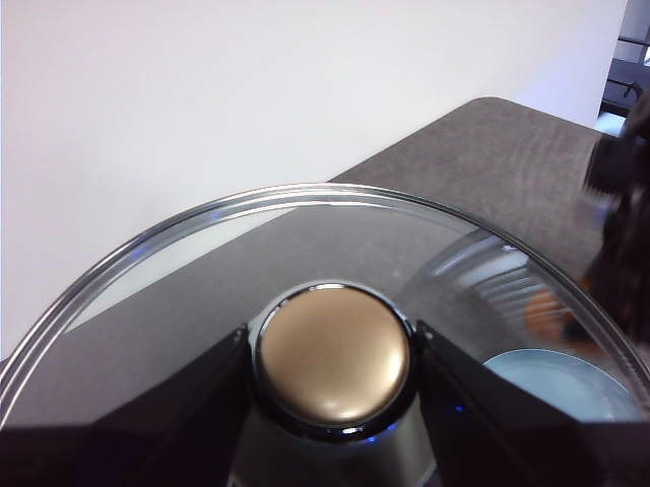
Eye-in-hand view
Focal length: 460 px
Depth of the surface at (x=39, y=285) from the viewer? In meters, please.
0.656 m
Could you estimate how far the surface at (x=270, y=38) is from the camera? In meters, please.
0.720 m
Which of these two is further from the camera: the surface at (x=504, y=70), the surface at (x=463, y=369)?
The surface at (x=504, y=70)
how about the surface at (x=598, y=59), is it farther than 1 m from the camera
Yes
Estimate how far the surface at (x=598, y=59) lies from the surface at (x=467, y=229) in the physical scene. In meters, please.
1.603 m
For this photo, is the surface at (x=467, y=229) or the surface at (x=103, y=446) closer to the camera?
The surface at (x=103, y=446)
